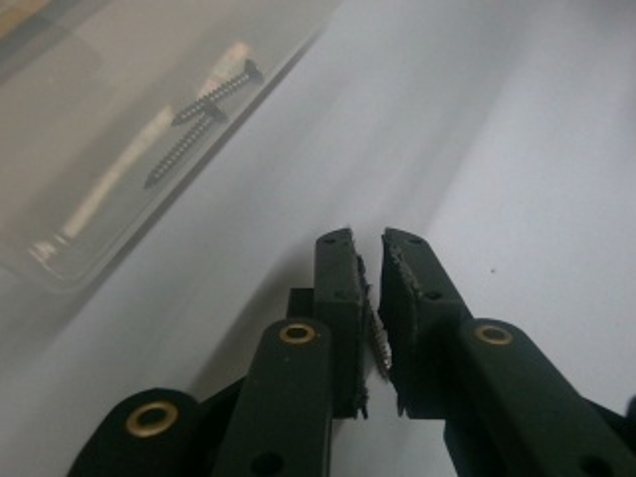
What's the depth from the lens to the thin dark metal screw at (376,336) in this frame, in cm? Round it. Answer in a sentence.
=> The thin dark metal screw at (376,336) appears at a camera distance of 10 centimetres.
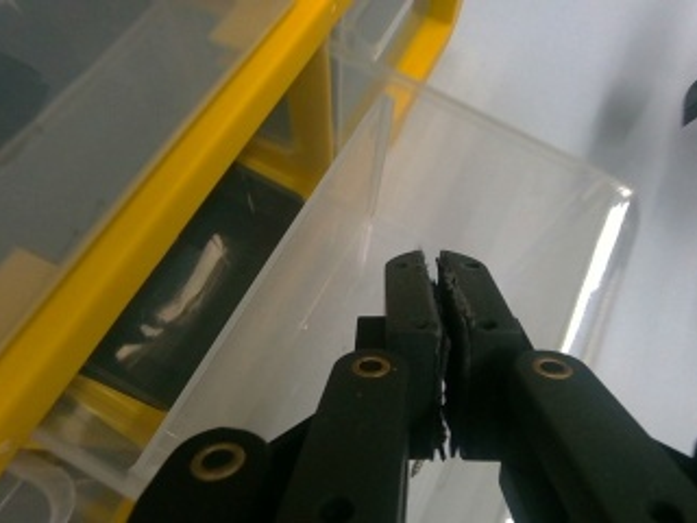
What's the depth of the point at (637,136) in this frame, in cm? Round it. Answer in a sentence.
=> The point at (637,136) appears at a camera distance of 26 centimetres.
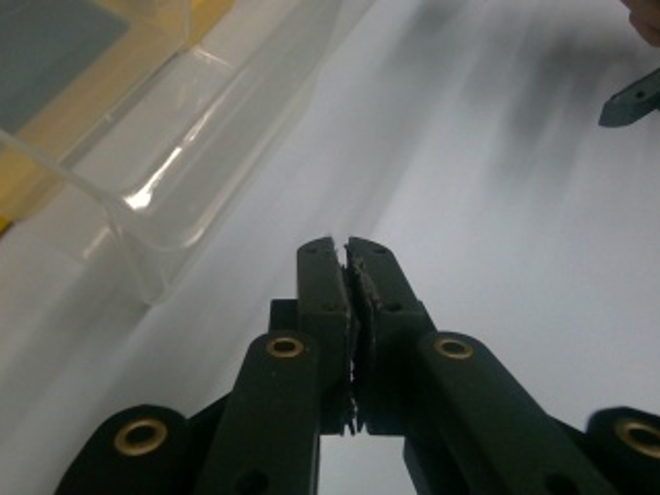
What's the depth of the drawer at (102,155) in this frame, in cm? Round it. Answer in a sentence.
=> The drawer at (102,155) appears at a camera distance of 20 centimetres.
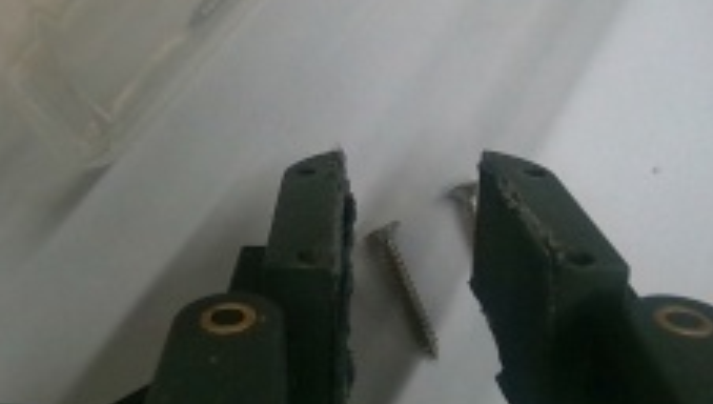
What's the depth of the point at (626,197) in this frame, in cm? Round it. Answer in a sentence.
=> The point at (626,197) appears at a camera distance of 14 centimetres.
